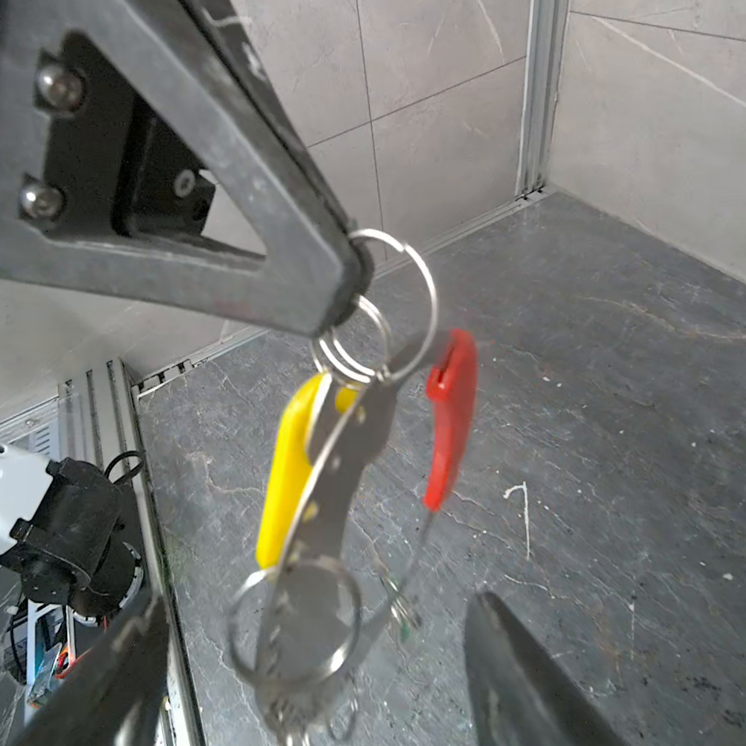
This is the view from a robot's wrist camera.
Is the fingertip distance to the yellow tag @ <291, 470> shorter than 1 cm? (yes/no)
No
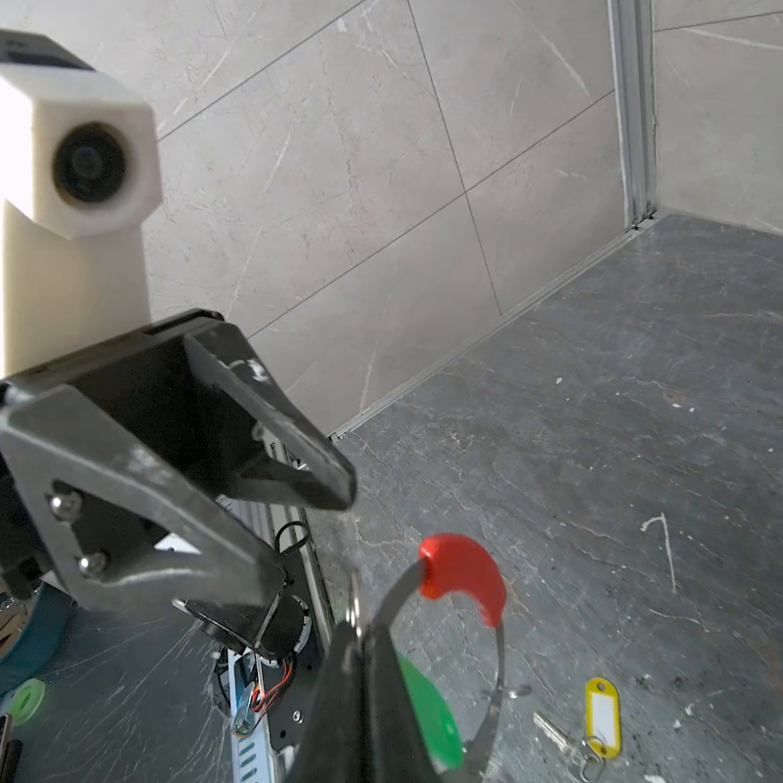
Is the fingertip distance to the yellow-tagged key @ <603, 694> shorter than 80 cm? (yes/no)
Yes
